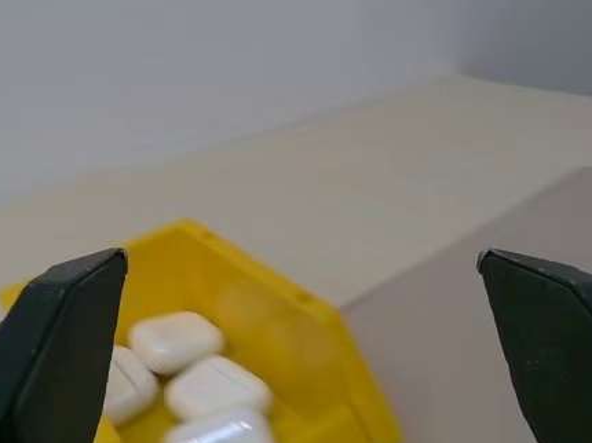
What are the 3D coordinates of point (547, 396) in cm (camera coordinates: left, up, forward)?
(-3.7, -2.6, 8.2)

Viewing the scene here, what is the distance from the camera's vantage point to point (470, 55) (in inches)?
35.90

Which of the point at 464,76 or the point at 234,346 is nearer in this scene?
the point at 234,346

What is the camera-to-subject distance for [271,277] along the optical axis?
0.850 feet

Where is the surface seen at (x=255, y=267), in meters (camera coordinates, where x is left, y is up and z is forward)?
(0.020, -0.023, 0.267)

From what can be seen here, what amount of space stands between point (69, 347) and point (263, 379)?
0.714ft

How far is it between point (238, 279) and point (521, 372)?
7.67 inches

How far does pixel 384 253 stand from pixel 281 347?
0.551 ft

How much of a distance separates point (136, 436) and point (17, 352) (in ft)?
0.715

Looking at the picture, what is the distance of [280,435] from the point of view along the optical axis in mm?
249

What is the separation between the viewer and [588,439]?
7.3cm

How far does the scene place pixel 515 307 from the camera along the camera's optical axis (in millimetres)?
93

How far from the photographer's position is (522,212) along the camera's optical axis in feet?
1.474

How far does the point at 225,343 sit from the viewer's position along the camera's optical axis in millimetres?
298

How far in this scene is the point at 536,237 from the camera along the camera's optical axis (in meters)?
0.414

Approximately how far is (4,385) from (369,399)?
18.5 centimetres

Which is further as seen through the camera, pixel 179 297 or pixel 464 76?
pixel 464 76

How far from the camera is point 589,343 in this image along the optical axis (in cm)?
7.5

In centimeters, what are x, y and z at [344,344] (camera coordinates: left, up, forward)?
(-2.0, -5.2, 22.8)

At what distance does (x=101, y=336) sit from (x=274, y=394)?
0.202 meters
